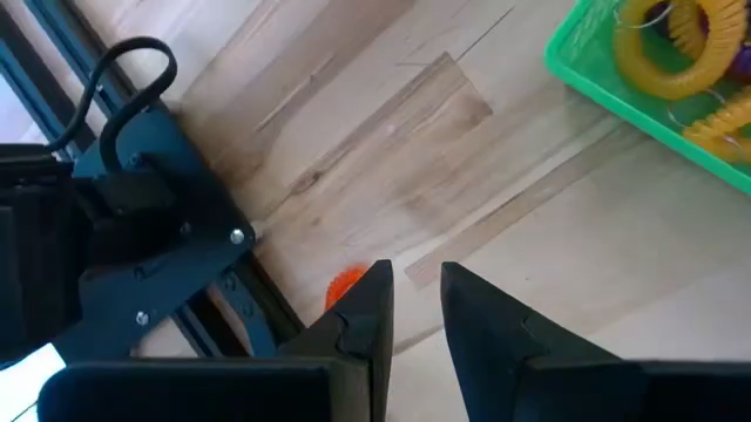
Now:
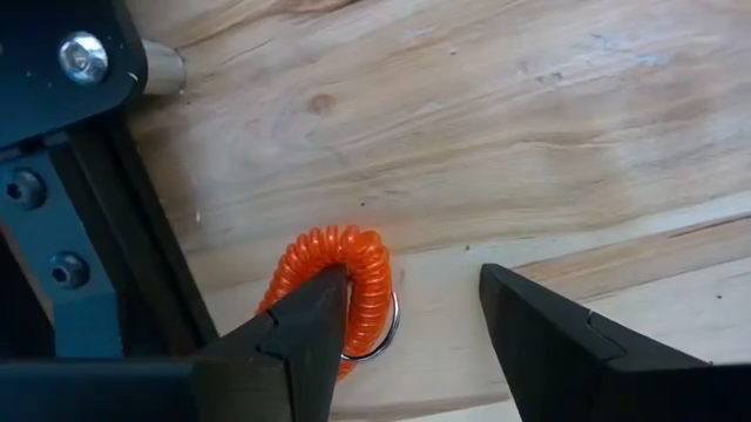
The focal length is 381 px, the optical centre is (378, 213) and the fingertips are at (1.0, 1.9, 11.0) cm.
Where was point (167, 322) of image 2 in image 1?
[285, 325]
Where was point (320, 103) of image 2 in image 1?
[316, 221]
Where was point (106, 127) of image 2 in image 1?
[246, 256]
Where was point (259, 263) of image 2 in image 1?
[316, 293]
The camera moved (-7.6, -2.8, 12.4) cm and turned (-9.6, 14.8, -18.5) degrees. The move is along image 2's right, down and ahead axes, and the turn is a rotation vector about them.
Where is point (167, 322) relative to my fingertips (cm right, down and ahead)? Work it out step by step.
Match in image 1: (285, 325)
Lens distortion: small
Corrected for the turn = (285, 325) rotated by (9.6, -14.8, 18.5) degrees = (153, 213)
Parallax in y = 213 - 322 = -109 px
Pixels from centre = 213 - 213 = 0 px
Depth = (focal length × move down - pixels from centre × move ahead) / parallax = (381 × (-2.8) - 0 × 12.4) / (-109) = (-1066.8 - 0) / (-109) = -1066.8 / (-109) = 9.8 cm
Right of the camera = (x - centre x) × depth / focal length = (167 - 378) × 9.8 / 381 = -5.4 cm
Down from the camera = (y - centre y) × depth / focal length = (322 - 213) × 9.8 / 381 = 2.8 cm
From the fingertips = (right, down, depth) - fingertips = (-5.4, 2.8, 9.8) - (1.0, 1.9, 11.0) = (-6.4, 0.9, -1.2) cm
Between the fingers? no
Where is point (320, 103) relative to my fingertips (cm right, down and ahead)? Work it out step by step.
Match in image 1: (316, 221)
Lens distortion: small
Corrected for the turn = (316, 221) rotated by (9.6, -14.8, 18.5) degrees = (219, 116)
Parallax in x = 219 - 320 = -101 px
Pixels from centre = 219 - 378 = -159 px
Depth = (focal length × move right - pixels from centre × move ahead) / parallax = (381 × (-7.6) - (-159) × 12.4) / (-101) = (-2895.6 - (-1971.6)) / (-101) = -924 / (-101) = 9.1 cm
Right of the camera = (x - centre x) × depth / focal length = (320 - 378) × 9.1 / 381 = -1.4 cm
Down from the camera = (y - centre y) × depth / focal length = (103 - 213) × 9.1 / 381 = -2.6 cm
From the fingertips = (right, down, depth) - fingertips = (-1.4, -2.6, 9.1) - (1.0, 1.9, 11.0) = (-2.4, -4.5, -1.9) cm
Between the fingers? no
